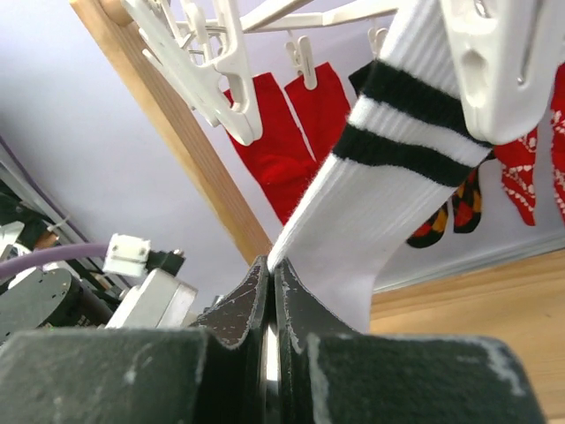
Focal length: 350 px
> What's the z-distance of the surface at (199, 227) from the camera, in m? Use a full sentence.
From the lens, the surface at (199, 227) is about 0.671 meters away.
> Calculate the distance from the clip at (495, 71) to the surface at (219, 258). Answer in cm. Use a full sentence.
Taking depth into account, the clip at (495, 71) and the surface at (219, 258) are 65.9 centimeters apart.
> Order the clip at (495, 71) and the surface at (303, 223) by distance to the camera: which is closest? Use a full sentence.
Between the clip at (495, 71) and the surface at (303, 223), the lens is nearest to the clip at (495, 71).
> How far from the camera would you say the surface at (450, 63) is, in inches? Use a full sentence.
The surface at (450, 63) has a depth from the camera of 4.1 inches.
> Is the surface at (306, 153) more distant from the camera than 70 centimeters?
No
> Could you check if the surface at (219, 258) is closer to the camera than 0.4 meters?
No
